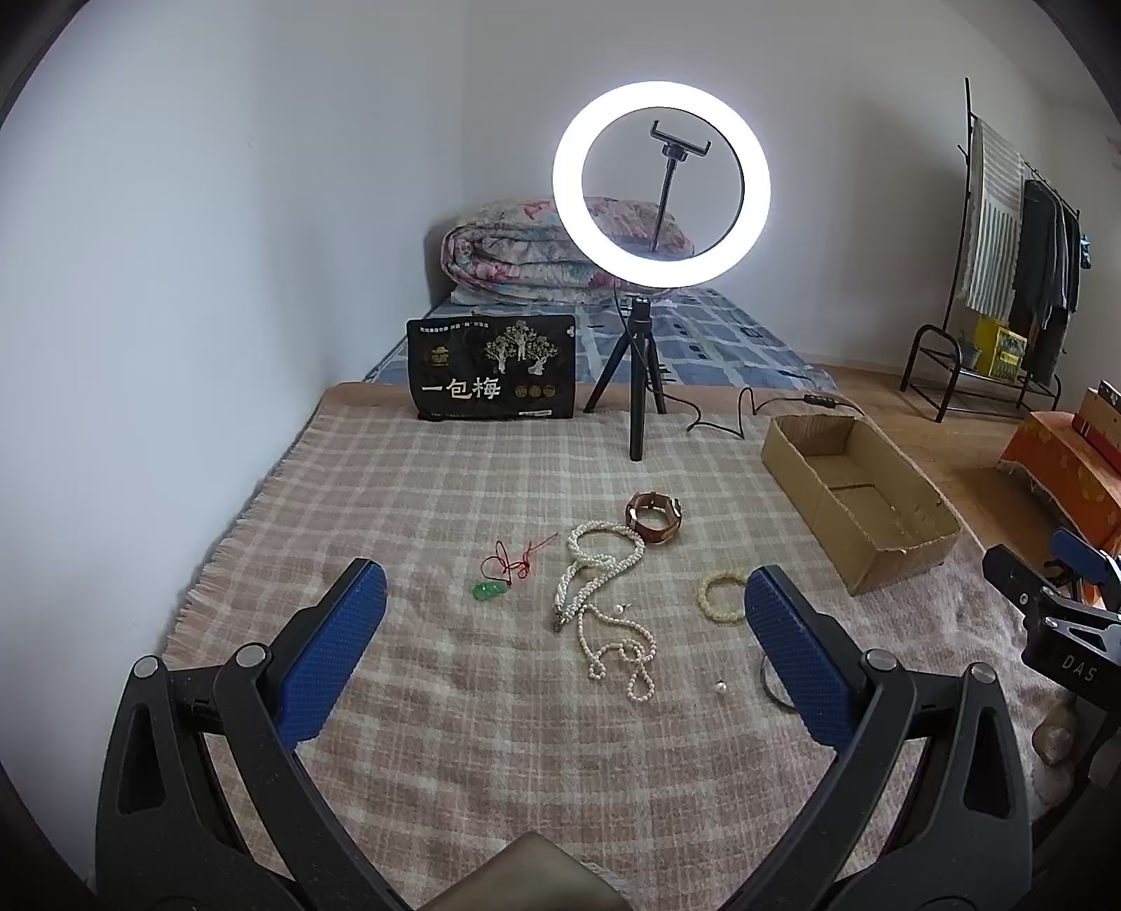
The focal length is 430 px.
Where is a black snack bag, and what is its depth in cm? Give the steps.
Position in the image: (484, 368)
Edge pixels: (408, 367), (575, 365)
Span in the image = sqrt((575 - 408)**2 + (367 - 365)**2) = 167 px
Physical span ~ 23.5 cm
Distance = focal length * physical span / span in the image = 430 * 23.5 / 167 = 60.5 cm
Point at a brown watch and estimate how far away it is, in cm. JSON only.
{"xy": [644, 501], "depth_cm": 45.7}
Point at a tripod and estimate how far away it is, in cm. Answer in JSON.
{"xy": [636, 336], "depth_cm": 54.0}
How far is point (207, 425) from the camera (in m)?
0.36
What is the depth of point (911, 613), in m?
0.31
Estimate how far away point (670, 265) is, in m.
0.48
